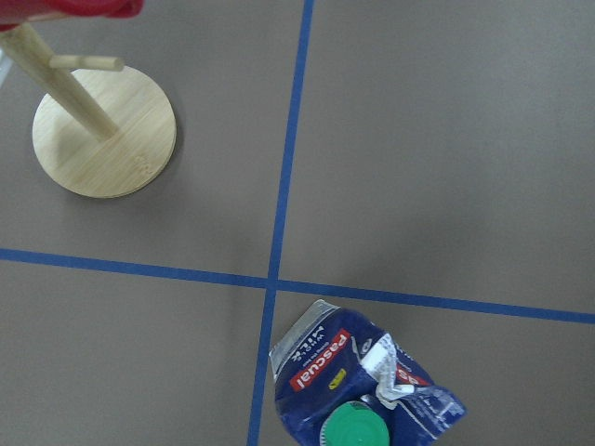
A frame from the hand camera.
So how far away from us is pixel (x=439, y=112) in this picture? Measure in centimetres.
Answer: Approx. 44.2 centimetres.
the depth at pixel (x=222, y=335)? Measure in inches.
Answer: Approx. 15.6 inches.
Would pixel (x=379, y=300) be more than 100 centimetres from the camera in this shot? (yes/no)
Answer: No.
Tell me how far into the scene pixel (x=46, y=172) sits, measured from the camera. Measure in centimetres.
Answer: Approx. 38.7 centimetres.
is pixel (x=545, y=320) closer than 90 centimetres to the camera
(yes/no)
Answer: Yes.
